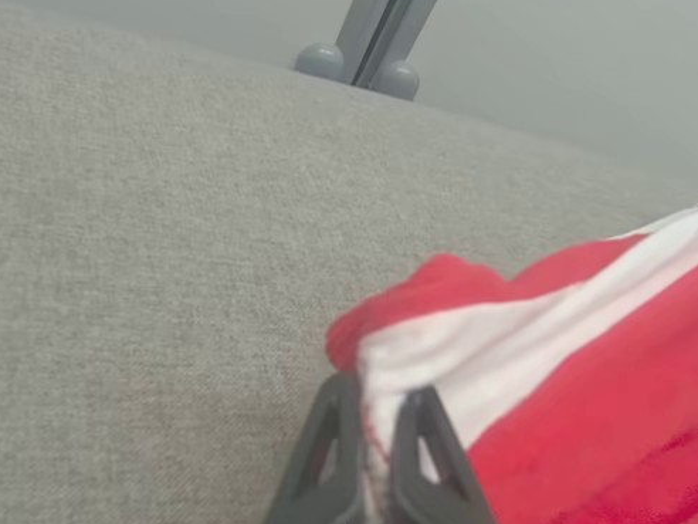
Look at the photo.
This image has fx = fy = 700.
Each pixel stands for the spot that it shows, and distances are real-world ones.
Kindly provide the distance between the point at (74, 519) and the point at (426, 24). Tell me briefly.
Best guess: 57.1 cm.
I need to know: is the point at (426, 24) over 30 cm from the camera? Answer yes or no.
yes
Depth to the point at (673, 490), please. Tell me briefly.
15.6 cm.
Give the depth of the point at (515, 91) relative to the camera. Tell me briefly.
It's roughly 67.8 cm from the lens.
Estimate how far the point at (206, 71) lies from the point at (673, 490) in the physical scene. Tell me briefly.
Just about 19.6 cm.
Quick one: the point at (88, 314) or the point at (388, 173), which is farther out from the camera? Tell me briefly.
The point at (388, 173) is further away.
